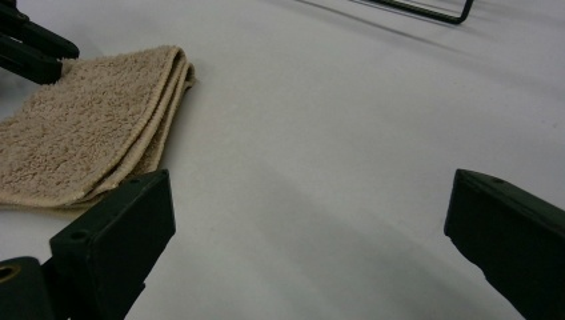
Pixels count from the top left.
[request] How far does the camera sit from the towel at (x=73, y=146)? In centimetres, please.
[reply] 17.3 centimeters
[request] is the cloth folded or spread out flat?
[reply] folded
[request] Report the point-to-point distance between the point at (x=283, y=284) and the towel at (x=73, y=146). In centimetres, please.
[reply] 14.8 centimeters
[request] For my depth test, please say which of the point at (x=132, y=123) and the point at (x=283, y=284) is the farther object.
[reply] The point at (x=132, y=123)
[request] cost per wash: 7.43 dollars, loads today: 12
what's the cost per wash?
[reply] 7.43 dollars
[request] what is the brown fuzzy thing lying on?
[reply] a white surface
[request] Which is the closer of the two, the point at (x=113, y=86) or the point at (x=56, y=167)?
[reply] The point at (x=56, y=167)
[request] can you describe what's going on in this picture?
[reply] a brown cloth sits on a plain white surface at the left, with the gripper's two dark jaws wide open at the bottom of the view. another black object pokes in at the upper left, and part of a thin black bar or wire shows at the top right. nothing is between the jaws.
